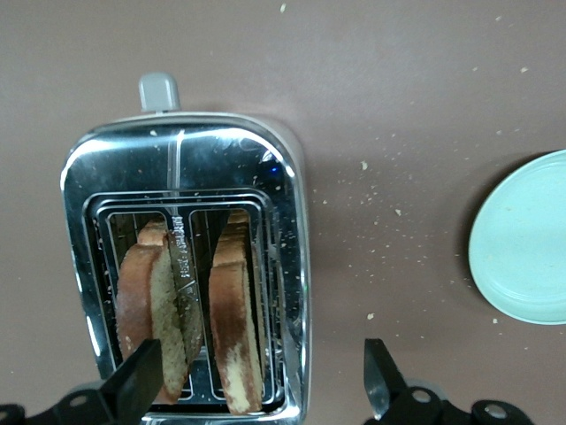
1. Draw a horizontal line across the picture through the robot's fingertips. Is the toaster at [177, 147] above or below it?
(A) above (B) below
(A)
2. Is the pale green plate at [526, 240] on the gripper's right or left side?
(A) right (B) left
(A)
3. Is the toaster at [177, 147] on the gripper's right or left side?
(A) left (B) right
(A)
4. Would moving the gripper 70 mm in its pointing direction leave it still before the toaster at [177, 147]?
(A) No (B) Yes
(A)
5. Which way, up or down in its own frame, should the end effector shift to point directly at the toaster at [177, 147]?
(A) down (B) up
(B)
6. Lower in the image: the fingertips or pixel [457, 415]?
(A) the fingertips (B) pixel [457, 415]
(B)
